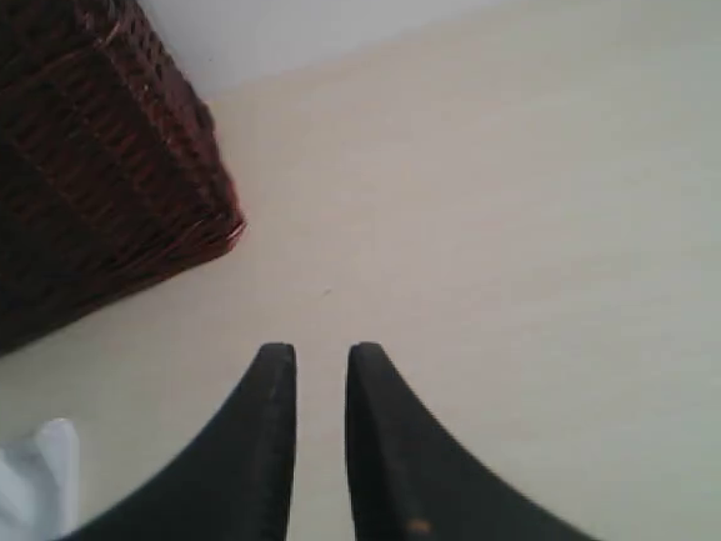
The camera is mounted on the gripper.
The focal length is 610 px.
- For the gripper to line up with the shirt at column 9, row 490, what vertical move in the gripper frame is needed?
- 10.1 inches down.
- the depth at the basket at column 45, row 129?
- The depth is 15.3 inches.
- By how much should the gripper move forward to bring its tips level with the shirt at column 9, row 490?
- Around 9.4 inches to go.
- Is the gripper to the left of the basket at column 45, row 129 in the image? (yes/no)
- No.
